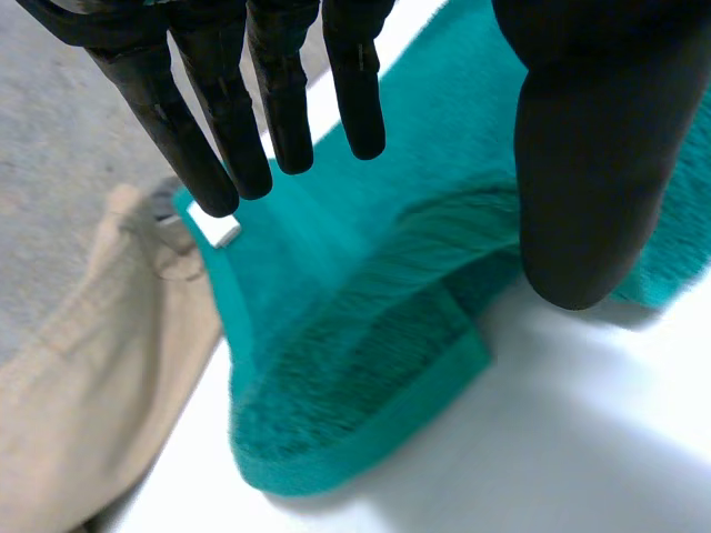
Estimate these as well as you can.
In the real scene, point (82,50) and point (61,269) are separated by 26.0 cm, point to point.
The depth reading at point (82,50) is 49.7 cm.
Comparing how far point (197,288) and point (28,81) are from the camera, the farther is point (28,81).
